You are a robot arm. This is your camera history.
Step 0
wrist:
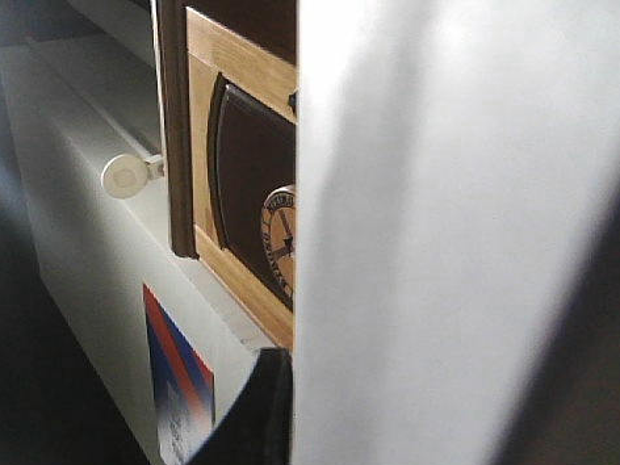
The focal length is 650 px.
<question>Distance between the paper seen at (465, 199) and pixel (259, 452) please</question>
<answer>About 4.4 cm</answer>
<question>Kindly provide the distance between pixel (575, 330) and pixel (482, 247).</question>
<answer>About 1.2 cm</answer>
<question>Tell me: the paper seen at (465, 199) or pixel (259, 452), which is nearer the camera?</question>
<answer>The paper seen at (465, 199)</answer>
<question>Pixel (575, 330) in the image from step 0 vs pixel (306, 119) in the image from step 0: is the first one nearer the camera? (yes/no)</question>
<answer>Yes</answer>
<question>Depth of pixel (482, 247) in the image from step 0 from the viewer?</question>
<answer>About 6.2 cm</answer>
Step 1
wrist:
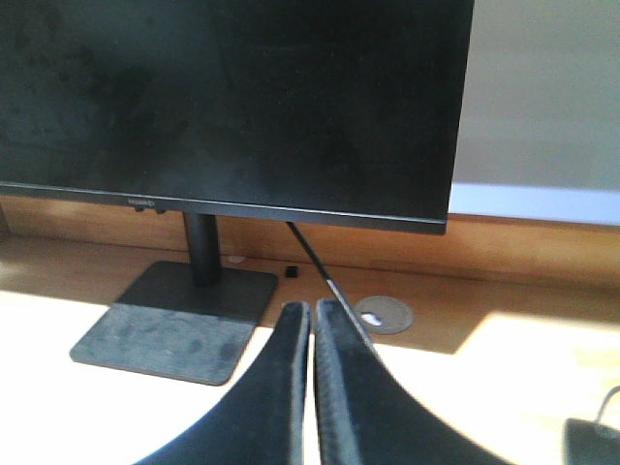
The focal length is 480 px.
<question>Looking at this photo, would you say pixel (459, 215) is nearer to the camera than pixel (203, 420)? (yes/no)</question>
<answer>No</answer>
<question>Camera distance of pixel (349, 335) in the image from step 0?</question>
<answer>About 8.3 cm</answer>
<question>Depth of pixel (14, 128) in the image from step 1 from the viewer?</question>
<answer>About 44.3 cm</answer>
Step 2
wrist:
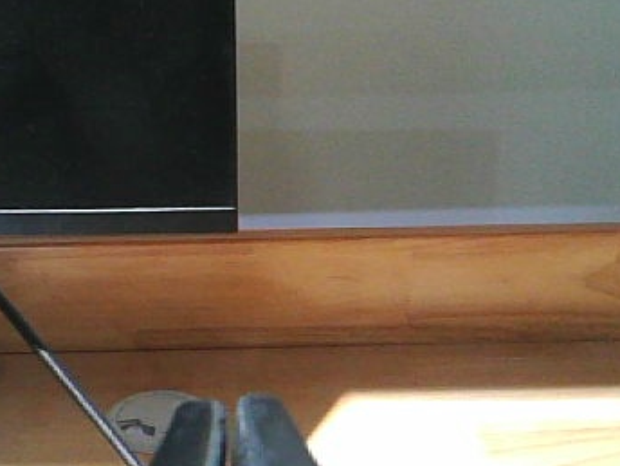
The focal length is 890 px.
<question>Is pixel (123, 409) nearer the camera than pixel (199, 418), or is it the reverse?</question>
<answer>Pixel (199, 418)</answer>
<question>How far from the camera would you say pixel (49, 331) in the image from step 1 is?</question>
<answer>About 53.1 cm</answer>
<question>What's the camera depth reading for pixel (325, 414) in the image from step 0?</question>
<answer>About 9.0 cm</answer>
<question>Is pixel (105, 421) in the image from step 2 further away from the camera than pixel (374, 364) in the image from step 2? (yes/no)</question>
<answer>No</answer>
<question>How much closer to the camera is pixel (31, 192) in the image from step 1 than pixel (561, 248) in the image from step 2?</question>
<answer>16.8 cm</answer>
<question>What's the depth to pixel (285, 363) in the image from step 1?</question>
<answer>About 8.5 cm</answer>
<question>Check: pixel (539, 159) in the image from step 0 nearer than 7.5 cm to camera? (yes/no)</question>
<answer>Yes</answer>
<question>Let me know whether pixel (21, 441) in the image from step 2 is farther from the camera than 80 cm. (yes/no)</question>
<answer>No</answer>
